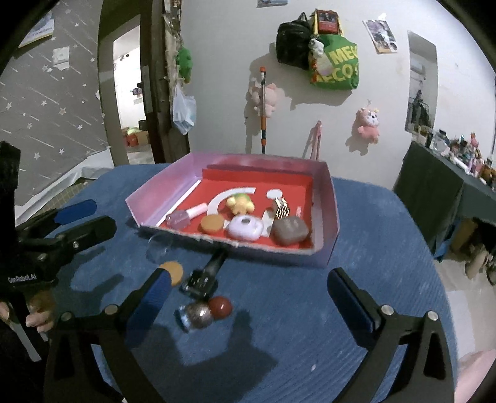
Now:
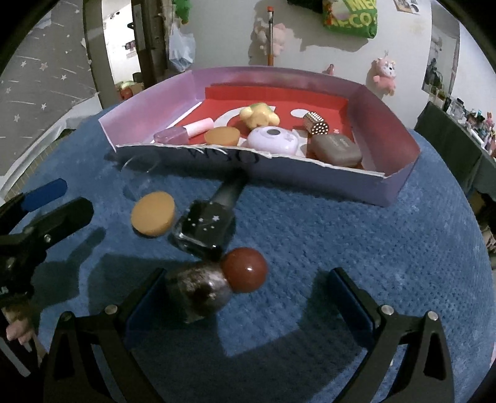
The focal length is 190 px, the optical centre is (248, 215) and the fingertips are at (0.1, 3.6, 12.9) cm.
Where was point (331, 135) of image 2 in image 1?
[288, 218]
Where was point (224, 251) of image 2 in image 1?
[210, 297]
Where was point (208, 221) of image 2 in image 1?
[202, 281]
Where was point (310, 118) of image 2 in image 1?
[277, 203]
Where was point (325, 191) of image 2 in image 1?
[276, 261]
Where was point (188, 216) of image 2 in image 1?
[191, 278]
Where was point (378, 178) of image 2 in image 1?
[307, 255]
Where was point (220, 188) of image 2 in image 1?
[210, 260]
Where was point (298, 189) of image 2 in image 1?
[258, 261]
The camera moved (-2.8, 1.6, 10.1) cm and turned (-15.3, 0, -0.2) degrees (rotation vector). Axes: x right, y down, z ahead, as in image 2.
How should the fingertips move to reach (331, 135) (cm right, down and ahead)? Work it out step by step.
In image 1: (288, 218)
Lens distortion: too large to triangulate
Depth by eye: about 18.0 cm
Right of the camera: about 9.0 cm
Down from the camera: about -8.7 cm
Offset = (right, down, depth) - fingertips = (9.0, -8.7, 18.0) - (0.1, 3.6, 12.9) = (8.9, -12.3, 5.1) cm
Between the fingers? no
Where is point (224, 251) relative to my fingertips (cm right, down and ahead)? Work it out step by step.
In image 1: (210, 297)
Lens distortion: too large to triangulate
Depth by eye: about 11.9 cm
Right of the camera = (x - centre x) * depth / focal length = (224 - 248) * 11.9 / 190 = -1.5 cm
Down from the camera = (y - centre y) * depth / focal length = (251 - 215) * 11.9 / 190 = 2.3 cm
Offset = (right, down, depth) - fingertips = (-1.5, 2.3, 11.9) - (0.1, 3.6, 12.9) = (-1.6, -1.3, -1.0) cm
Between the fingers? maybe
